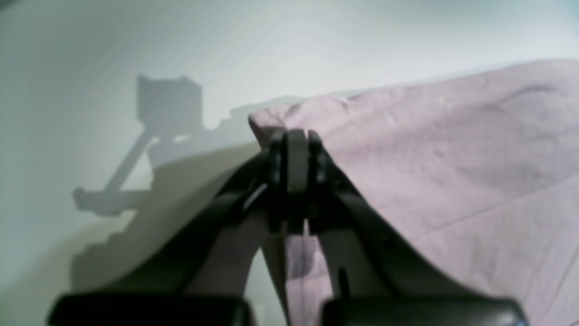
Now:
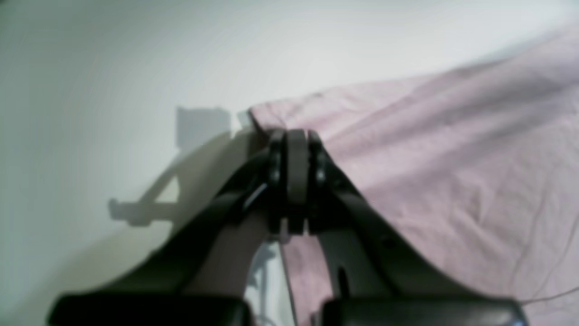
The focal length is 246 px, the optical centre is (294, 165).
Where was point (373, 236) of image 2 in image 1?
on the gripper
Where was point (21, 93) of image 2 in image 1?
out of view
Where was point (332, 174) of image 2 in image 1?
on the gripper
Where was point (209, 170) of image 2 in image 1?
hidden
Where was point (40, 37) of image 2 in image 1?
out of view
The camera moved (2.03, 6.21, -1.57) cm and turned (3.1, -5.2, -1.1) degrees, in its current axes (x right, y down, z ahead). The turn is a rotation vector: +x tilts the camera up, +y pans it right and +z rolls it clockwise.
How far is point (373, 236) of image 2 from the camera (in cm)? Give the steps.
Match in image 1: it moves with the camera, so can't triangulate
Estimated depth ≈ 6.3 cm
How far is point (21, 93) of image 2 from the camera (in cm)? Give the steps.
Match in image 1: out of view, so can't triangulate
Estimated depth ≈ 21.1 cm
